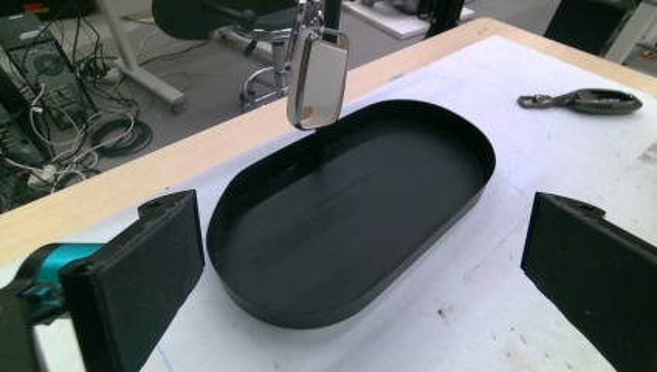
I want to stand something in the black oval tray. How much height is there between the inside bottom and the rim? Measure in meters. 0.025 m
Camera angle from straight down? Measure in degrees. 43°
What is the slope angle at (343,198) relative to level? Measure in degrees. 1°
